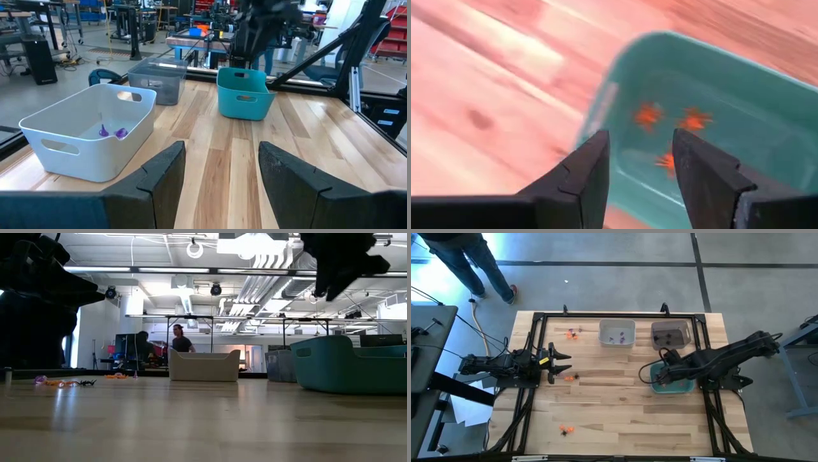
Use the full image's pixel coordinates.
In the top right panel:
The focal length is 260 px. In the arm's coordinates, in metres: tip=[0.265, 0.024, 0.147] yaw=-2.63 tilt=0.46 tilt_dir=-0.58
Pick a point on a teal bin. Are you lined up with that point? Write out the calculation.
Teal bin: pixel (794, 103)
Going straight down, the gripper lands at: (666, 120)
Offset right in the image ~ 0.103 m
Offset up in the image ~ 0.017 m
Image right, in the arm's axes = (cos(yaw), sin(yaw)) = (cos(-2.63), sin(-2.63)) = (-0.872, -0.490)
Image up, in the arm's axes = (-sin(yaw), cos(yaw)) = (0.490, -0.872)
Move = offset right * image right + offset up * image up = 0.103 * (-0.872, -0.490) + 0.017 * (0.490, -0.872) = (-0.081, -0.065) m
New position = tip + move = (0.265, 0.024) + (-0.081, -0.065) = (0.184, -0.041) m
Length of the move = sqrt((-0.081)**2 + (-0.065)**2) = 0.104 m
Lined up (within 0.02 m)? 0.104 >= 0.02, so no
